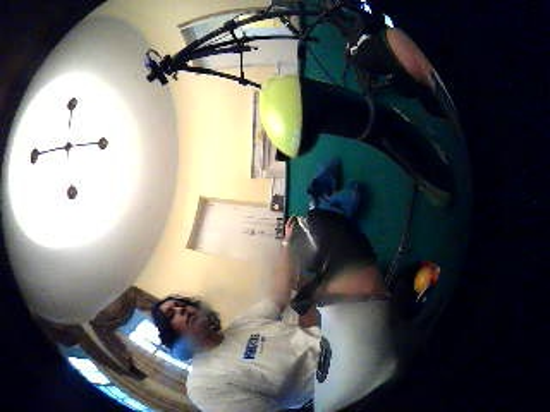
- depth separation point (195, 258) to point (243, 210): 0.76m
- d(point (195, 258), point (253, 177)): 2.44m
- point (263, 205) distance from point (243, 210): 0.57m
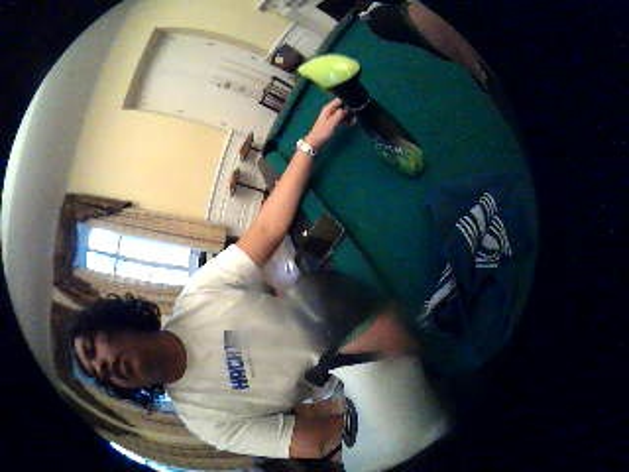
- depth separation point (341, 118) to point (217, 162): 1.90m
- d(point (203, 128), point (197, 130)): 0.10m
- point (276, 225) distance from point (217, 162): 2.26m
